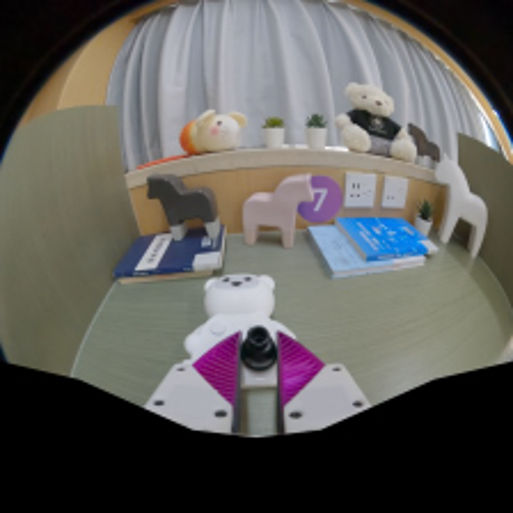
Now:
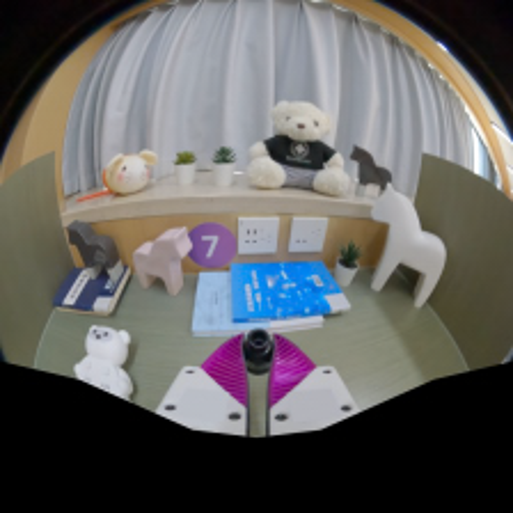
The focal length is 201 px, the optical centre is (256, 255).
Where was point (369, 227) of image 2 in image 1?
[432, 190]
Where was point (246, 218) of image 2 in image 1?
[352, 173]
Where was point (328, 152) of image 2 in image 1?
[396, 126]
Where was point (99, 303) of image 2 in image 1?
[201, 260]
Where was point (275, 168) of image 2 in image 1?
[365, 134]
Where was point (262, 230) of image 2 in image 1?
[364, 185]
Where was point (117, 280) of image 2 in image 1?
[218, 237]
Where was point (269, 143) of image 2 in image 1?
[351, 115]
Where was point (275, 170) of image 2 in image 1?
[365, 136]
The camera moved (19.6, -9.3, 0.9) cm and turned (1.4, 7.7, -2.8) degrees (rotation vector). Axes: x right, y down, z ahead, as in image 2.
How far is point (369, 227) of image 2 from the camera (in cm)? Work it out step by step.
Same point in image 1: (432, 190)
Lens distortion: too large to triangulate
Depth by eye ≈ 47.2 cm
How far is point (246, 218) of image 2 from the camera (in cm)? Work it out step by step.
Same point in image 1: (352, 173)
Lens distortion: too large to triangulate
Depth by eye ≈ 42.2 cm
